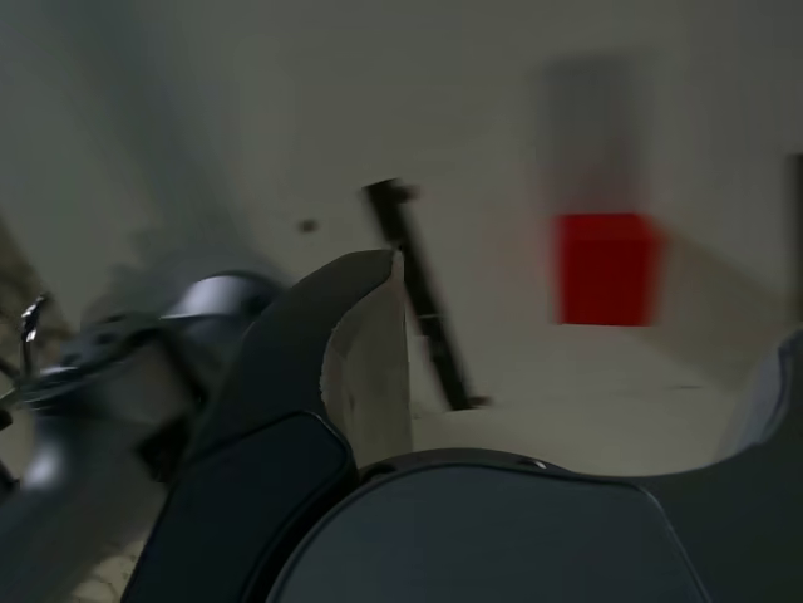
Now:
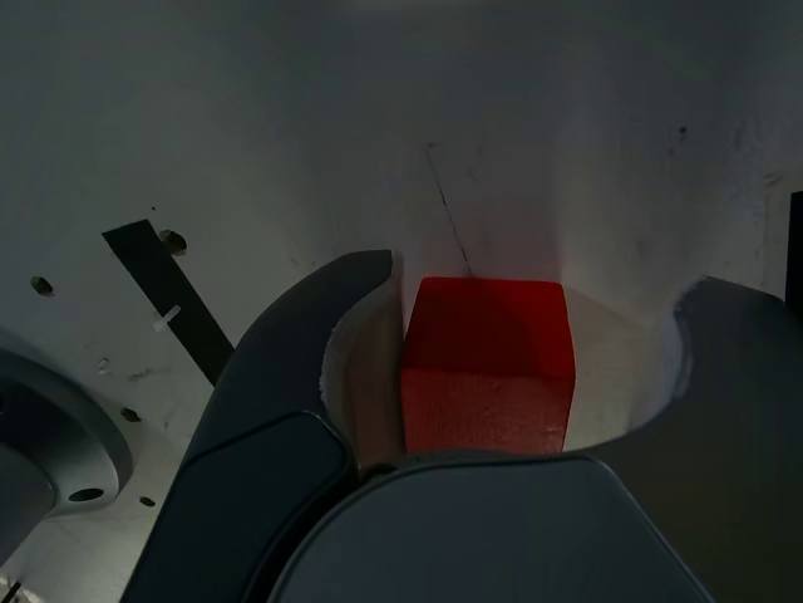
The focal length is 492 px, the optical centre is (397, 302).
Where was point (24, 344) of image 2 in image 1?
[278, 271]
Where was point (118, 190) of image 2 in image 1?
[384, 158]
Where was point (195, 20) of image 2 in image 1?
[460, 61]
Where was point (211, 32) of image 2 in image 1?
[468, 67]
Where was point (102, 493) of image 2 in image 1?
hidden
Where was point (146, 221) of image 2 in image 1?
[397, 178]
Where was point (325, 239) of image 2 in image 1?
[510, 188]
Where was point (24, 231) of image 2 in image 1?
[312, 187]
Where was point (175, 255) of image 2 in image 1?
[408, 201]
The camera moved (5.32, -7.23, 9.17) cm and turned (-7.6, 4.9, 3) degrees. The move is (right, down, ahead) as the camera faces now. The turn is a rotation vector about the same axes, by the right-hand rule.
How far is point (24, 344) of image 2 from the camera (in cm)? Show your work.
Same point in image 1: (278, 271)
Lens distortion: small
Without the rotation = (278, 271) rotated by (7.6, -4.9, -3) degrees = (227, 211)
Disparity in x = 227 - 24 = 203 px
Pixels from centre = 227 - 397 = -170 px
Depth = (focal length * move right - pixels from centre * move ahead) / disparity = (492 * 5.32 - (-170) * 9.17) / 203 = (2617.44 - (-1558.9)) / 203 = 4176.34 / 203 = 20.6 cm
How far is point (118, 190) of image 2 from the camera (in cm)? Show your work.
Same point in image 1: (384, 158)
Lens distortion: small
Without the rotation = (384, 158) rotated by (7.6, -4.9, -3) degrees = (330, 85)
Disparity in x = 330 - 118 = 212 px
Pixels from centre = 330 - 397 = -67 px
Depth = (focal length * move right - pixels from centre * move ahead) / disparity = (492 * 5.32 - (-67) * 9.17) / 212 = (2617.44 - (-614.39)) / 212 = 3231.83 / 212 = 15.2 cm
